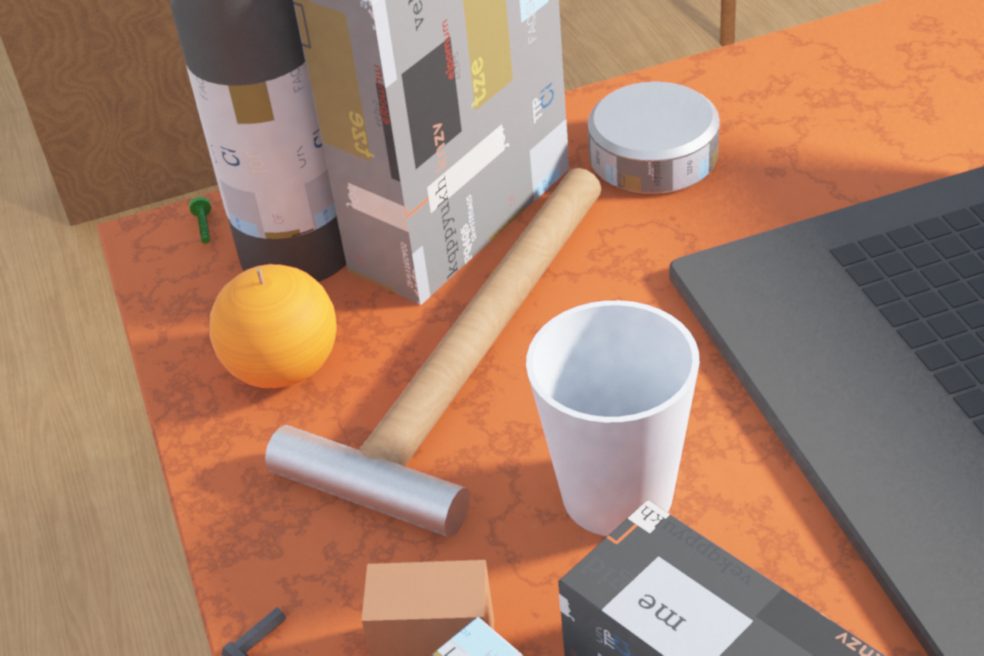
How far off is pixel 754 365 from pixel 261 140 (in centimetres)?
30.5

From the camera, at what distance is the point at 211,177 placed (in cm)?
252.0

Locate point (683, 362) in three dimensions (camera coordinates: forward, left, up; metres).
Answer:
(0.704, -0.093, -0.017)

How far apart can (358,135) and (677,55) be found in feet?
6.527

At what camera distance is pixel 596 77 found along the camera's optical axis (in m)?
2.683

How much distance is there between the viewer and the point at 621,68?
2.696 metres

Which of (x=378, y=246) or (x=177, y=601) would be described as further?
(x=177, y=601)

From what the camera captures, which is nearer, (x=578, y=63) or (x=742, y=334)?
(x=742, y=334)

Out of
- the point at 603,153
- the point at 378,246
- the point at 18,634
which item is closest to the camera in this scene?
the point at 378,246

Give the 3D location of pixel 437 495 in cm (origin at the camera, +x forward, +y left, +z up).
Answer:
(73.2, 2.7, -8.5)

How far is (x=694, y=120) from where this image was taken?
3.054ft

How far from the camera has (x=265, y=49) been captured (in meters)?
0.784

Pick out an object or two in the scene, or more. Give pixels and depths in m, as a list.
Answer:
- bolt [201, 212]: 0.946 m
- can [653, 137]: 0.921 m

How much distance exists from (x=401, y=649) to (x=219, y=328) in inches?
8.93

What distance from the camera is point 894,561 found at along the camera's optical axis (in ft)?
2.285

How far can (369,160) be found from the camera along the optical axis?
0.818 m

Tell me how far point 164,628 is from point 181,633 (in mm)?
24

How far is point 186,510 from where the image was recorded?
2.539 ft
